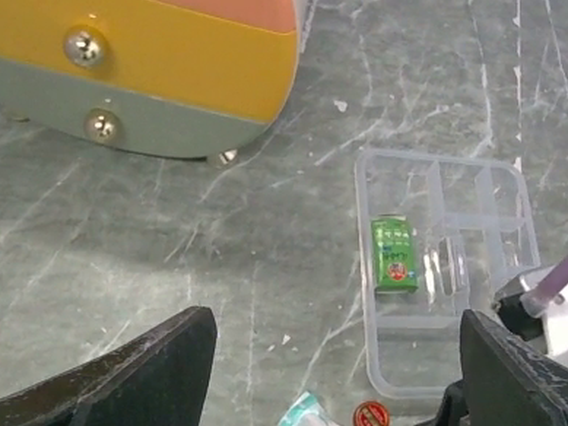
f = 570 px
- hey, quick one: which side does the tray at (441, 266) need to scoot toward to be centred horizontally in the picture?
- Left
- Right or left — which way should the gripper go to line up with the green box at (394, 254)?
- Right
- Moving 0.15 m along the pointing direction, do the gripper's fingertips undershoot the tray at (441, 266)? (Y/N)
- Y
